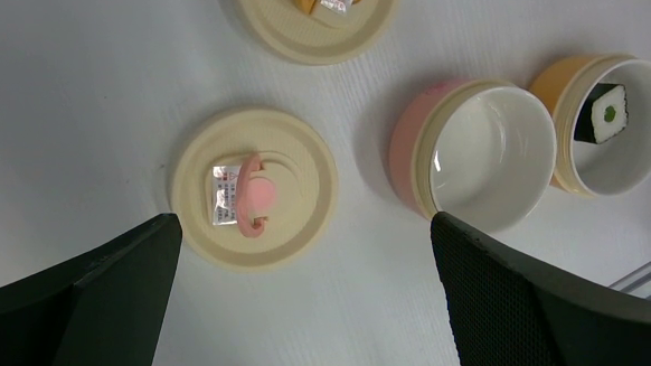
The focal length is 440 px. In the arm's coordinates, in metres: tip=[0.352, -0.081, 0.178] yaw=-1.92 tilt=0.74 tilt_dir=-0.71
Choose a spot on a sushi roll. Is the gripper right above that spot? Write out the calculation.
Sushi roll: at (602, 121)
Spot straight below the gripper: (236, 156)
Gap right in the image: about 0.295 m
Gap up in the image: about 0.015 m
Image right, in the arm's axes = (cos(yaw), sin(yaw)) = (cos(-1.92), sin(-1.92)) = (-0.342, -0.940)
Image up, in the arm's axes = (-sin(yaw), cos(yaw)) = (0.940, -0.342)
Move = gap right * image right + gap up * image up = 0.295 * (-0.342, -0.940) + 0.015 * (0.940, -0.342) = (-0.087, -0.282) m
Target = tip + move = (0.352, -0.081) + (-0.087, -0.282) = (0.265, -0.363) m
Length of the move = sqrt((-0.087)^2 + (-0.282)^2) = 0.295 m
Lined up (within 0.02 m)? 0.295 >= 0.02, so no
